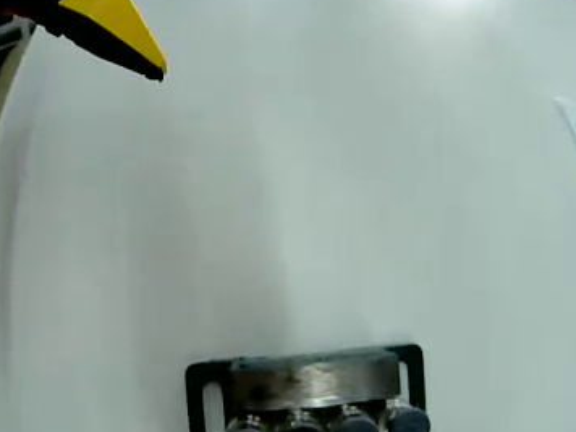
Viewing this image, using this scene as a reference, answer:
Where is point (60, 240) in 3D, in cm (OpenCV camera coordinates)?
(-15.5, 1.1, 19.8)

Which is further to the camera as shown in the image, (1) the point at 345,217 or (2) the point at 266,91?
(2) the point at 266,91

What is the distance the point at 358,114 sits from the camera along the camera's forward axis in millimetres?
242

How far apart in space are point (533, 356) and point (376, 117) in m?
0.205

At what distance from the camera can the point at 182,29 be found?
0.901 feet

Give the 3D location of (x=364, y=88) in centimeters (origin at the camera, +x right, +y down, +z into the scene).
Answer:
(6.1, -10.1, 25.2)

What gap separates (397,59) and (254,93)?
13.0cm

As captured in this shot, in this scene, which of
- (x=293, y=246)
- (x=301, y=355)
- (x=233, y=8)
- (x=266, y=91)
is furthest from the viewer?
(x=233, y=8)

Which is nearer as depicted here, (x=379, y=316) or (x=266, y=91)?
(x=379, y=316)

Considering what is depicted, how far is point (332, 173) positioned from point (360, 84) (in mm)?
87

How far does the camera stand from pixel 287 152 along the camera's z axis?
0.226 meters

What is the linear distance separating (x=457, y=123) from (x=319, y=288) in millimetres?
176

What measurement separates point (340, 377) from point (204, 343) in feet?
0.274

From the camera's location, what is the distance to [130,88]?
24.7 centimetres

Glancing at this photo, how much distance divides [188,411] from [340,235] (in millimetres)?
137

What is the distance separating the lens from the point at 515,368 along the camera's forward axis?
18.1 cm

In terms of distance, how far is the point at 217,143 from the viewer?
227 millimetres

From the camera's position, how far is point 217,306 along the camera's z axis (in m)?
0.187

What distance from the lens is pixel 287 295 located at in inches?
7.55

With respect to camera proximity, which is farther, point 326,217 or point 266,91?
point 266,91

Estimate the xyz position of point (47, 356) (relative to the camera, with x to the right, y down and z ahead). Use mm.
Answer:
(-156, 86, 168)

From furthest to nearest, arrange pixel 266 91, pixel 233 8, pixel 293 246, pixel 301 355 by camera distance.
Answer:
pixel 233 8, pixel 266 91, pixel 293 246, pixel 301 355

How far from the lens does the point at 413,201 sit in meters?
0.218
